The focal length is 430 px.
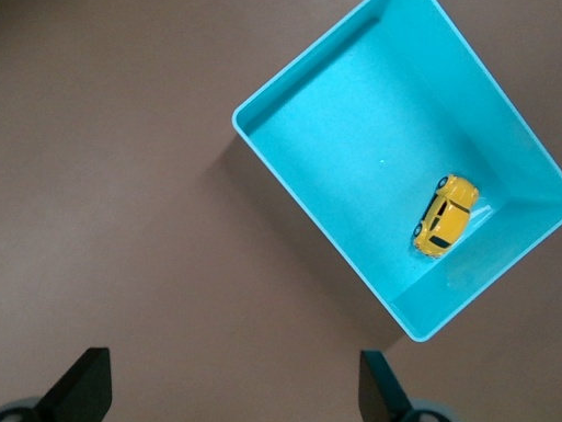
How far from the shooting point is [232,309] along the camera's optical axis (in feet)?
1.767

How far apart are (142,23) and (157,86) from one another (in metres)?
0.075

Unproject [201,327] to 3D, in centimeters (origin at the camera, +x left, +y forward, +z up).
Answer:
(10.2, 53.6, -14.7)

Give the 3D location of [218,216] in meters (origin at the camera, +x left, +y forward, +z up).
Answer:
(0.078, 0.526, -0.007)

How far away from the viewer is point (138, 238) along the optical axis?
0.518 metres

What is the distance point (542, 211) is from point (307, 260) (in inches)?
11.17

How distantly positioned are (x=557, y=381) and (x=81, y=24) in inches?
30.54

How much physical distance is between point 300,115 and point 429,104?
166 mm

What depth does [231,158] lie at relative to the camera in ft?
1.708

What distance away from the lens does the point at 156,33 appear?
49.7cm

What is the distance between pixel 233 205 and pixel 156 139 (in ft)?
0.406

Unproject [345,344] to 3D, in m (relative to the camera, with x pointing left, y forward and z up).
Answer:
(-0.084, 0.559, -0.175)

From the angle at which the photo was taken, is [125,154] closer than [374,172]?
Yes

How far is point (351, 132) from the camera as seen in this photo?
534 mm

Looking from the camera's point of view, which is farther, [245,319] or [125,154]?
[245,319]

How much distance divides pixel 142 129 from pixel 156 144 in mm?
23

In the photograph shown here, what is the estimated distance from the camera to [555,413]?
0.601 metres

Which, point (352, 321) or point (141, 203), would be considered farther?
point (352, 321)

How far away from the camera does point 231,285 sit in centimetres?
53.5

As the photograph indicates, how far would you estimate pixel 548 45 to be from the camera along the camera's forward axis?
0.548m

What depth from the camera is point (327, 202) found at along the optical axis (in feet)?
1.768
